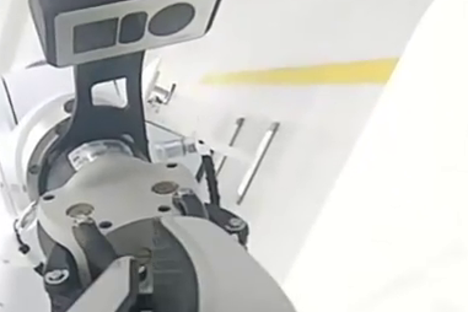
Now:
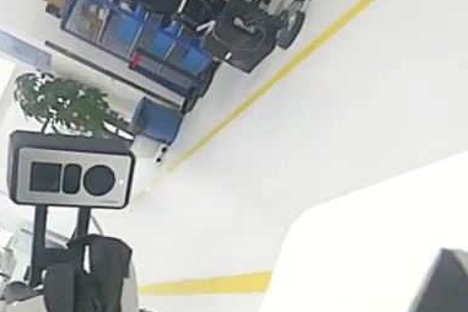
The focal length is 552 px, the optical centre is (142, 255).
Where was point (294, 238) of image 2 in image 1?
[432, 18]
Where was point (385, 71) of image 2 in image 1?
out of view
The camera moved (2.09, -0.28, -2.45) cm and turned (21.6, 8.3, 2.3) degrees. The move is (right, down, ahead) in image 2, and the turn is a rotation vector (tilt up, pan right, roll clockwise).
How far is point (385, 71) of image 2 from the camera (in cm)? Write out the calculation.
In image 1: out of view, so can't triangulate
Estimated depth ~ 226.3 cm
